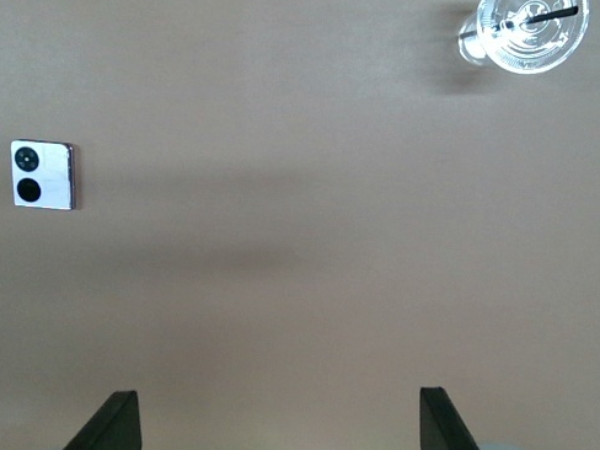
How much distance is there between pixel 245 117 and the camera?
23.31 inches

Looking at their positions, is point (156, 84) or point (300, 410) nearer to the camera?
point (156, 84)

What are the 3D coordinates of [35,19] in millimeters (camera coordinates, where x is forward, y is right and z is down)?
(581, -322, -251)

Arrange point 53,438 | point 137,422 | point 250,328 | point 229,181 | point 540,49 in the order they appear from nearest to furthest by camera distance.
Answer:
1. point 137,422
2. point 540,49
3. point 229,181
4. point 250,328
5. point 53,438

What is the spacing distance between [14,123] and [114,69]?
0.154 meters

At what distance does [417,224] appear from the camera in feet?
2.002

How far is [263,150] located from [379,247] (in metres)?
0.195

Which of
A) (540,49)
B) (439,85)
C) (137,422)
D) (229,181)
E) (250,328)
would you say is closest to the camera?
(137,422)

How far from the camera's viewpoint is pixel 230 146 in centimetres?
60.2

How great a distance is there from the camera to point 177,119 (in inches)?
23.56

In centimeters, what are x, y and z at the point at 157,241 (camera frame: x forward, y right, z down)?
(63.9, -18.9, 2.2)

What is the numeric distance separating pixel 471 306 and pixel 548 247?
125 millimetres

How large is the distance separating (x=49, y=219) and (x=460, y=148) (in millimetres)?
544

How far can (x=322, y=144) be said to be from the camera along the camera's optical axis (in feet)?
1.948

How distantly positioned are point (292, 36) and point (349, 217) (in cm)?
23.2

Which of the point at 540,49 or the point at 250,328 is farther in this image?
the point at 250,328

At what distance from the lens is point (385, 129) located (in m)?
0.584

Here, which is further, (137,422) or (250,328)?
(250,328)

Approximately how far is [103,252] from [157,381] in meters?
0.203

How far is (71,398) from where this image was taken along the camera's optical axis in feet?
2.320

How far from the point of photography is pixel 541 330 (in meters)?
0.634

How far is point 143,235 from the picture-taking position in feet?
2.094

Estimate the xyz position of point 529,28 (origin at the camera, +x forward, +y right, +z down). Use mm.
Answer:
(422, 208, -178)
